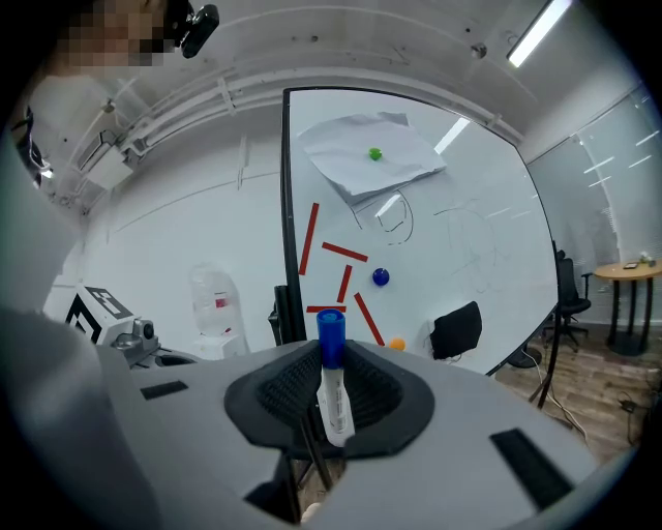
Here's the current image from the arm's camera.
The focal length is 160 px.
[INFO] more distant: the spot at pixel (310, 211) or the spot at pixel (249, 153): the spot at pixel (249, 153)
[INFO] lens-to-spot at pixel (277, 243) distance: 1.190 meters
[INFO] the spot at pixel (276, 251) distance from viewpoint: 1.182 meters
